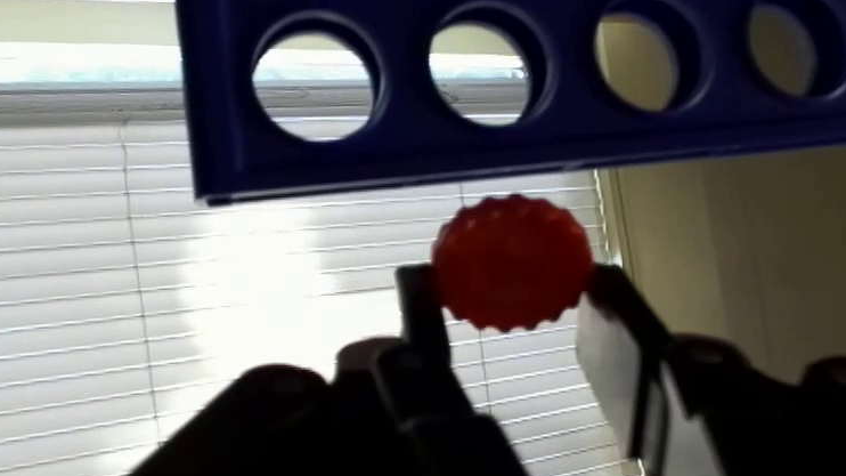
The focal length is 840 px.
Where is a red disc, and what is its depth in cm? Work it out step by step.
Position in the image: (513, 256)
Endpoints: (434, 273), (590, 253)
Apparent size = sqrt((590 - 434)**2 + (273 - 253)**2) = 157 px
True size ~ 3.0 cm
Distance from the camera = focal length * true size / apparent size = 840 * 3.0 / 157 = 16.1 cm
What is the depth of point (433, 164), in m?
0.171
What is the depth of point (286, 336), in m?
0.767
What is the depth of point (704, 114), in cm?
18.0
